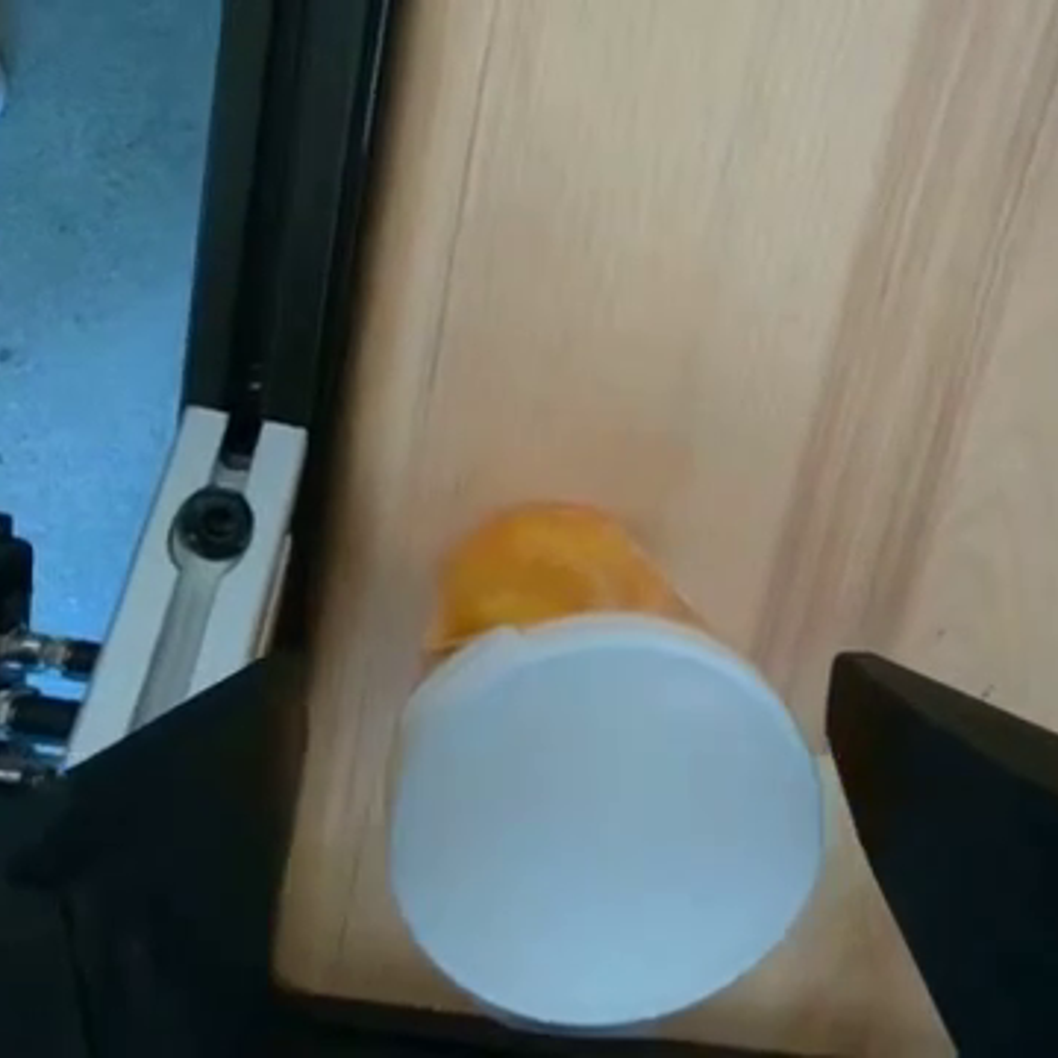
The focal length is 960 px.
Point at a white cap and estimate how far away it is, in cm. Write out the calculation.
Position in the image: (609, 792)
Edges: (392, 821), (821, 821)
Span in the image = 821 - 392 = 429 px
Physical span ~ 4.3 cm
Distance = focal length * physical span / span in the image = 960 * 4.3 / 429 = 9.6 cm
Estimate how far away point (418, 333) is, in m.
0.146
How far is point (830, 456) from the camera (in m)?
0.152
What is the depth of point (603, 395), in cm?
14.9
